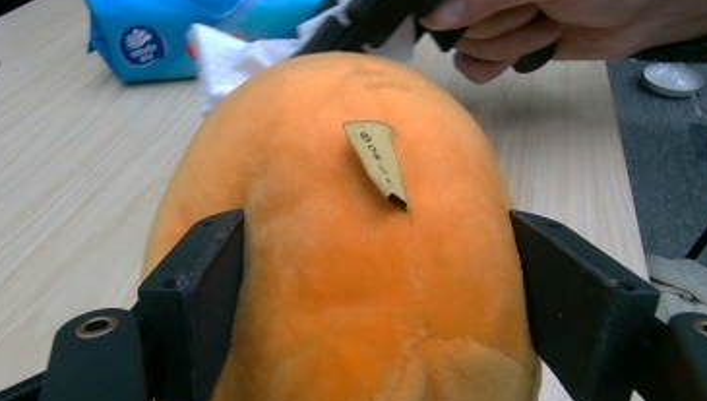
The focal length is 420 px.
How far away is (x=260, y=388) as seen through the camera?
0.251ft

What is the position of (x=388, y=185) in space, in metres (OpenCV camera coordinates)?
(0.006, -0.003, 0.079)

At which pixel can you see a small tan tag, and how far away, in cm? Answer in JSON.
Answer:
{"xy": [376, 159], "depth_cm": 8.2}

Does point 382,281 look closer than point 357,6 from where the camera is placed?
Yes

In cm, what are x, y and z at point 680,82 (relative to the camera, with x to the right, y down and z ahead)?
(101.5, -36.7, 134.8)

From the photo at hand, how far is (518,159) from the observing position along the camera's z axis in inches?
9.53

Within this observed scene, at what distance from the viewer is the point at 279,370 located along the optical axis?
74 millimetres

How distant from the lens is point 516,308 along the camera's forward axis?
0.267 ft

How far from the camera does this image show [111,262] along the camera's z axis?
0.665 feet

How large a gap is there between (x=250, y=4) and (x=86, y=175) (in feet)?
0.510

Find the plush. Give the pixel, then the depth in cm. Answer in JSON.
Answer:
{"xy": [343, 270], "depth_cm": 7.7}

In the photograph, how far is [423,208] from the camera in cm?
8.1

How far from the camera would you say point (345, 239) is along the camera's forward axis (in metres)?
0.079

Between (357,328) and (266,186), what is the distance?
0.035 m

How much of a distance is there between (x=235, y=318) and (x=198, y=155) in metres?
0.042

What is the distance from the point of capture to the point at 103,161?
0.259 meters

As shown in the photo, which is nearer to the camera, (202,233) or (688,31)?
(202,233)

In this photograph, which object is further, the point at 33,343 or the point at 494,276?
the point at 33,343

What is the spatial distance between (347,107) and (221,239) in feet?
0.128
